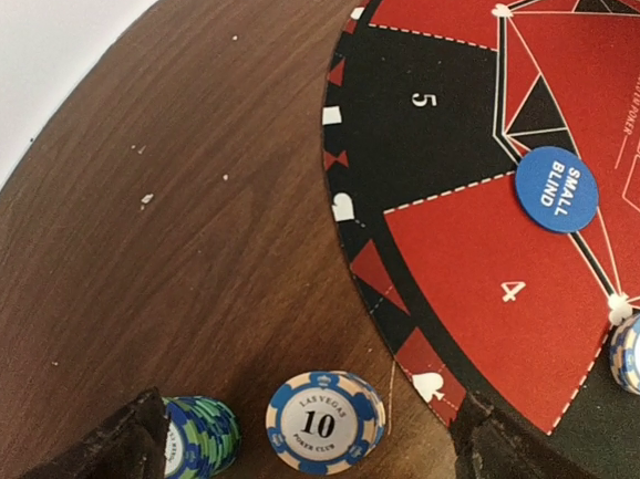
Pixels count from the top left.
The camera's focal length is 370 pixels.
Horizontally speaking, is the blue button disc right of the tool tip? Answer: yes
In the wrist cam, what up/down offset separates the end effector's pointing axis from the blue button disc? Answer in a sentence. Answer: Move 37 mm up.
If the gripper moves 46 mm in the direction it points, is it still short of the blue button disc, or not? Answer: yes
